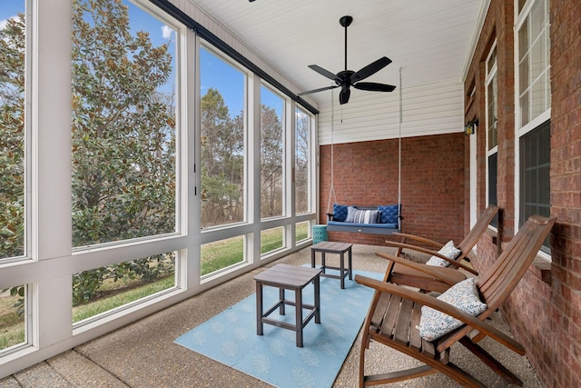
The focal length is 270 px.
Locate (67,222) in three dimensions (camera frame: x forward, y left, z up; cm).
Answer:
(212, 178, -23)

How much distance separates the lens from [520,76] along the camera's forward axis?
7.95ft

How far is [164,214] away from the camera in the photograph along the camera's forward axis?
3002mm

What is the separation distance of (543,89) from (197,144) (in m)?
3.28

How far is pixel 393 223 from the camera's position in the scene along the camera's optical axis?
5.62 meters

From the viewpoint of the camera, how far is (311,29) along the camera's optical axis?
12.3 ft

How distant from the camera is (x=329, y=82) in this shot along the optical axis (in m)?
5.58

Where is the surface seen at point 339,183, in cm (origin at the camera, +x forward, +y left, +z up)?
(662, -121, 27)

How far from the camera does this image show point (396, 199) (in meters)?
6.04

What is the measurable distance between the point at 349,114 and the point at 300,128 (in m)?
1.28

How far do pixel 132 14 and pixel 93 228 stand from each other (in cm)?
217

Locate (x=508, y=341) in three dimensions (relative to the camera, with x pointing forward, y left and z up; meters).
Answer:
(1.27, -1.05, -0.70)

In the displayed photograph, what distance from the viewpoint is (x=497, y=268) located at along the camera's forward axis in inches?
68.0

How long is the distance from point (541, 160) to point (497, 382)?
1.59 m

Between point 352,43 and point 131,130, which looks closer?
point 131,130

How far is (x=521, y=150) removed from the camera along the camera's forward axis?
7.82 feet

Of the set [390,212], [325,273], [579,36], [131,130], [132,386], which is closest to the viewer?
[579,36]

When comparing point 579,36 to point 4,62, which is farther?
point 4,62

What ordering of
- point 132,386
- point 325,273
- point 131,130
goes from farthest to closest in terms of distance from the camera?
point 325,273 → point 131,130 → point 132,386

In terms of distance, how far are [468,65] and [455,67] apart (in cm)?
34

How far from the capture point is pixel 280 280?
2268mm

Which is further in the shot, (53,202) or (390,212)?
(390,212)

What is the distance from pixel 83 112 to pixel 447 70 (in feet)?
18.8
